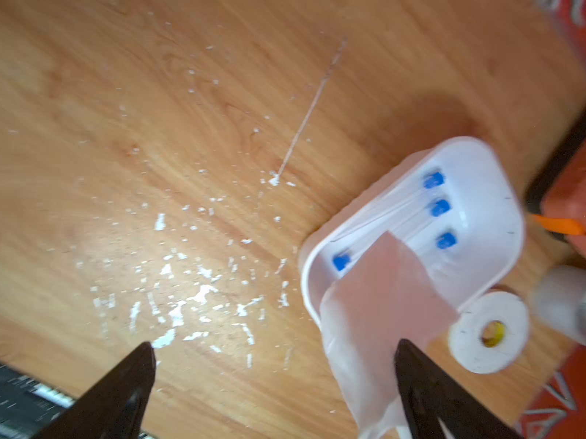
Question: Could you estimate how far the spot at pixel (93, 36) is from the camera?
Answer: 233 millimeters

Question: Could you estimate how far the spot at pixel (464, 168) is from the camera?
Answer: 311 millimeters

Question: Could you estimate how far the spot at pixel (556, 163) is from the camera?
Answer: 356 millimeters

Question: Could you estimate how far the spot at pixel (448, 72) is from the camera?
Answer: 315 millimeters

Question: Could you estimate how far the spot at pixel (542, 53) is from the camera?
Answer: 338 millimeters

Question: Could you estimate how far the spot at pixel (534, 40) is from the camera?
Answer: 332 millimeters

